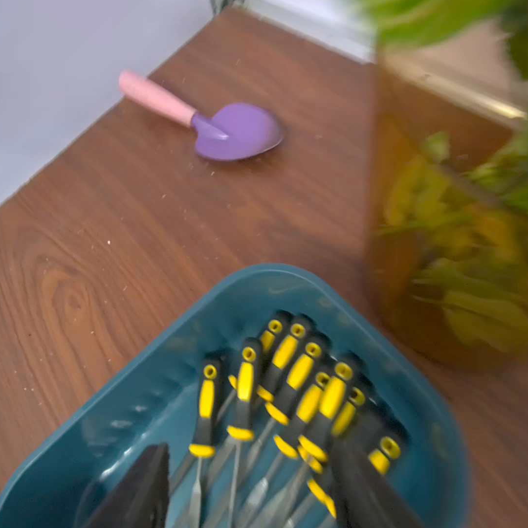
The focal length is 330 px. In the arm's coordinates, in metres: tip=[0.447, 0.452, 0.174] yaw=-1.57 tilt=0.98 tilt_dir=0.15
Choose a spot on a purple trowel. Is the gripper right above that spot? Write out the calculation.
Purple trowel: at (239, 133)
Going straight down, the gripper lands at: (279, 468)
Offset right in the image ≈ -0.026 m
Offset up in the image ≈ 0.300 m
Image right, in the arm's axes = (cos(yaw), sin(yaw)) = (cos(-1.57), sin(-1.57)) = (0.001, -1.000)
Image up, in the arm's axes = (-sin(yaw), cos(yaw)) = (1.000, 0.001)
Move = offset right × image right + offset up × image up = -0.026 × (0.001, -1.000) + 0.300 × (1.000, 0.001) = (0.300, 0.026) m
Goal = tip + move = (0.447, 0.452) + (0.300, 0.026) = (0.747, 0.478) m
Distance to move = √(0.300² + 0.026²) = 0.301 m
Lined up (within 0.02 m)? 0.301 ≥ 0.02, so no
